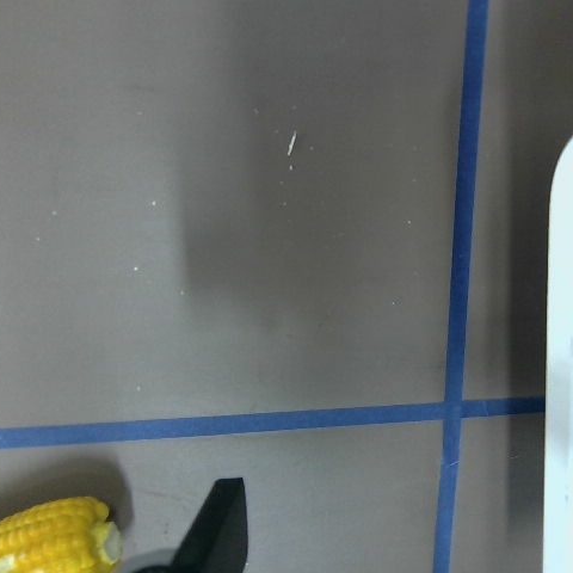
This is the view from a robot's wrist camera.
Question: After a 4 centimetres push forward along its pointing axis, is the end effector still shy of the corn near <66, 536>? (Y/N)
Answer: Y

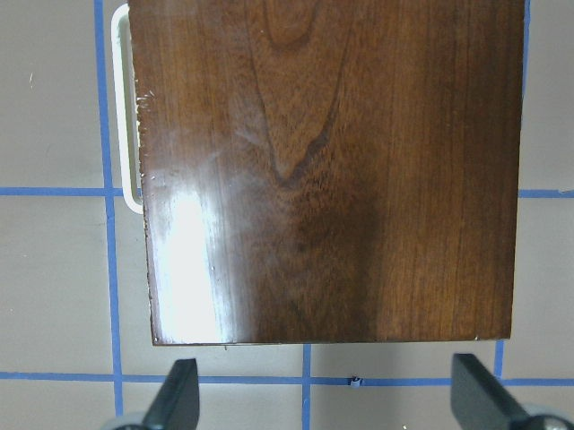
Question: After a 30 centimetres push forward along its pointing axis, is the end effector still shy of the handle near <120, 22>? (Y/N)
Answer: N

